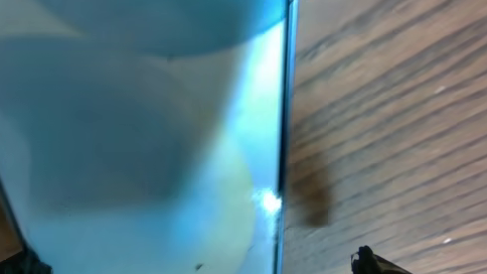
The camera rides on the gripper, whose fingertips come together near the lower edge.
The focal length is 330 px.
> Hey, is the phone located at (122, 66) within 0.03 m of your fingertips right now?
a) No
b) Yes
a
